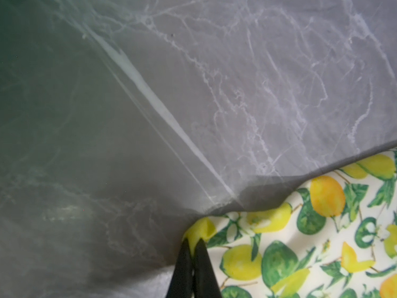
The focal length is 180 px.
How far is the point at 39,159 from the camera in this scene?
0.076 meters

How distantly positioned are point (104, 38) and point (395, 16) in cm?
18.5

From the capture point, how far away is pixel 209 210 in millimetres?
100

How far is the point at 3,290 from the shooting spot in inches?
3.02

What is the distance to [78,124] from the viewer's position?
0.258 ft

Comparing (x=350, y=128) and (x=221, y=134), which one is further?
(x=350, y=128)

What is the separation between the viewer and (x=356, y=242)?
12.3 centimetres

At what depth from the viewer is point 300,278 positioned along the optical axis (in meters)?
0.112

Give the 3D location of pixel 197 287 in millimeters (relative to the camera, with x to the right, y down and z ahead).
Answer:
(0, 47, 65)

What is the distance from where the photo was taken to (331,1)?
0.358ft

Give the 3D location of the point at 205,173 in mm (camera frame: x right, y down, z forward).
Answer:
(3, 12, 97)

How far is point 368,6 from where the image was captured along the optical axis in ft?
0.383

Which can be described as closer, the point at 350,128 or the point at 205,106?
the point at 205,106

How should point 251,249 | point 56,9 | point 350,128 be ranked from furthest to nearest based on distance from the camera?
point 350,128 > point 251,249 > point 56,9

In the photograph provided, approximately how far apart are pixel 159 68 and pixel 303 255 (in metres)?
0.126

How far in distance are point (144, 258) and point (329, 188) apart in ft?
0.382

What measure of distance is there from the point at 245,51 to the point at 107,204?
0.102m
